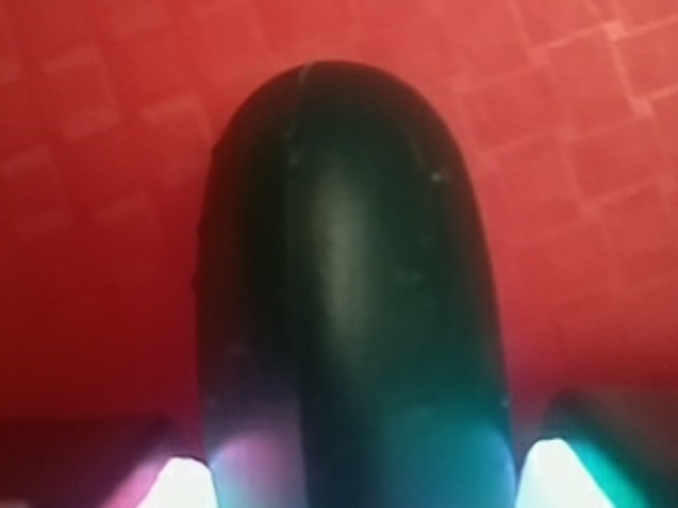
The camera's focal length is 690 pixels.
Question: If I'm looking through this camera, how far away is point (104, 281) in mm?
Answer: Depth: 93 millimetres.

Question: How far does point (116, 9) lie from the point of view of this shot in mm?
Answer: It's roughly 89 millimetres from the lens.

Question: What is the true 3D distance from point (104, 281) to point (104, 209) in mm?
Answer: It comes to 10 millimetres.

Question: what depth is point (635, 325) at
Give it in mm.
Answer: The camera is 92 millimetres from point (635, 325).

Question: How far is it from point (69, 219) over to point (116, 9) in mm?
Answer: ~29 millimetres

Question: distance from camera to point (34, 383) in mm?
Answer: Point (34, 383) sits about 94 millimetres away.

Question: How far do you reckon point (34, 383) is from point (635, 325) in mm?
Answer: Approximately 82 millimetres.

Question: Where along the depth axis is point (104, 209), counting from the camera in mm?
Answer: Around 92 millimetres.

